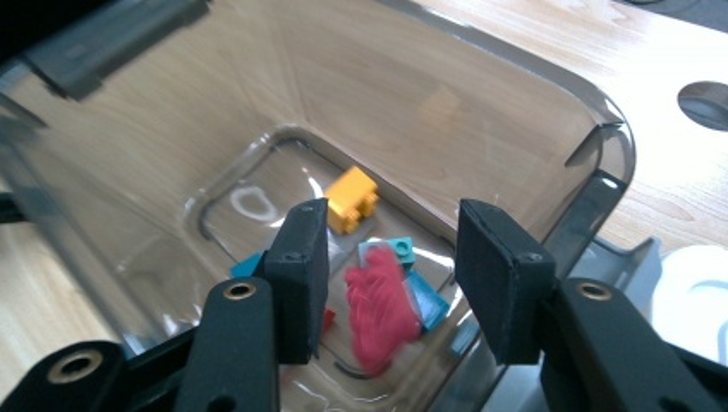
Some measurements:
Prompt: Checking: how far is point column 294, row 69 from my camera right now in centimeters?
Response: 26.3 cm

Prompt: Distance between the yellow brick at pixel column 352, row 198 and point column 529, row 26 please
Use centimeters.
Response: 25.0 cm

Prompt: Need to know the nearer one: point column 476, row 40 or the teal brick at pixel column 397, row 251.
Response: point column 476, row 40

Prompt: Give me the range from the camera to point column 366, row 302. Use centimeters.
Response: 21.0 cm

